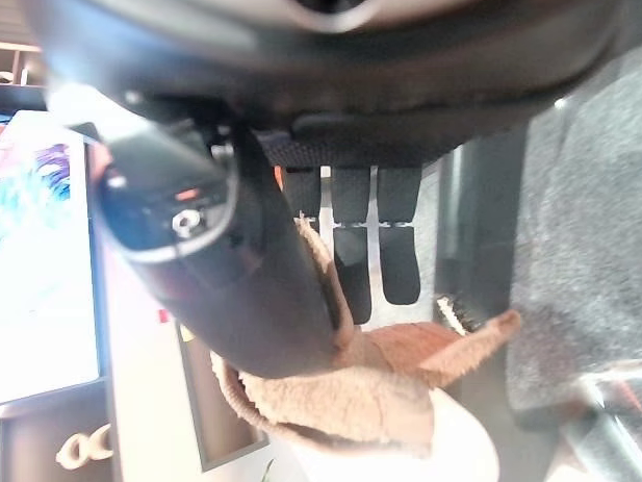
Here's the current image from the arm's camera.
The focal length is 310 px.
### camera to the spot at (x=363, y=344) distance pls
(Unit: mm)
119 mm.

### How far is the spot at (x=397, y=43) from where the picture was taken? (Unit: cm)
4.3 cm.

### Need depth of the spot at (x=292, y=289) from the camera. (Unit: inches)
2.8 in.

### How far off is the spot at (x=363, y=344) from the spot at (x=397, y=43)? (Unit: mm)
100 mm.

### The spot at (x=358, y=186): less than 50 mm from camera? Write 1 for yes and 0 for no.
0

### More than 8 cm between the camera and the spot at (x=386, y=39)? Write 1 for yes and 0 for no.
0

